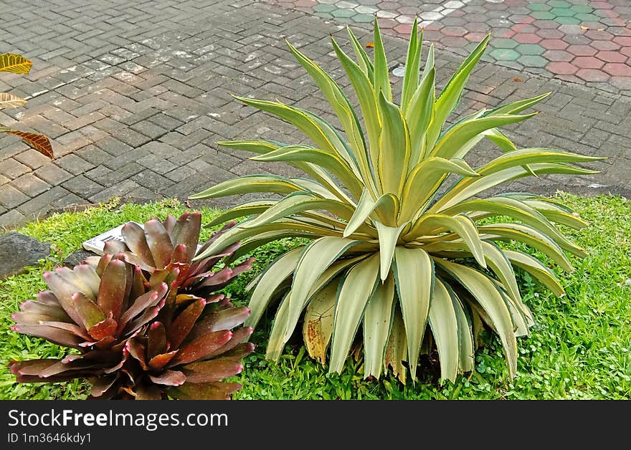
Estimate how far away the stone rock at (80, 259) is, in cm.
330.1
